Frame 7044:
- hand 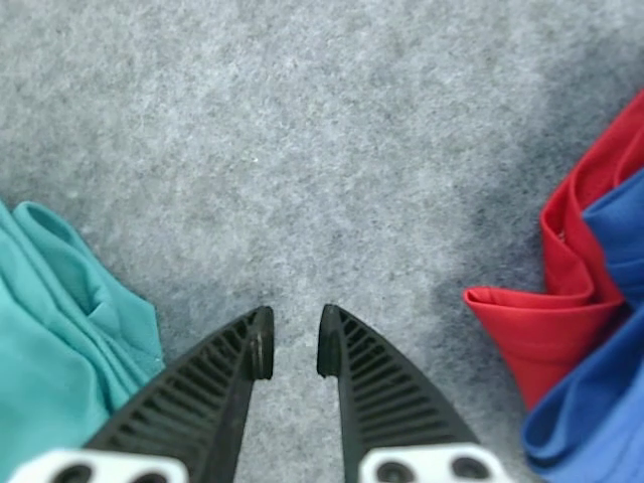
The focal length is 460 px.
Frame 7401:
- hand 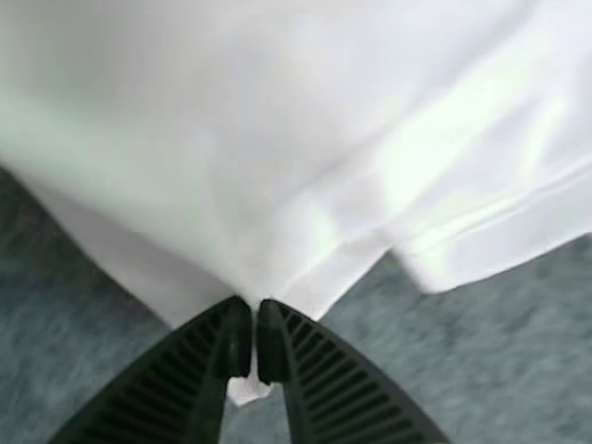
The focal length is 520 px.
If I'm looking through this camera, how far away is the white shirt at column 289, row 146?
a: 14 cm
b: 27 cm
a
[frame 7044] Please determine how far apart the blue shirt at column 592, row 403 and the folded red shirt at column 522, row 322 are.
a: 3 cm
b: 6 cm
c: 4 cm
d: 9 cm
a
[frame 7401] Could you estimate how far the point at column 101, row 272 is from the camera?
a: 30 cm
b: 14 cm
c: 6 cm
b
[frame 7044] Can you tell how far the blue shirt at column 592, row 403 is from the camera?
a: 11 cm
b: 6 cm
a
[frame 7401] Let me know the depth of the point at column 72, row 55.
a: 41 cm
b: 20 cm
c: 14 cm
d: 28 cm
c
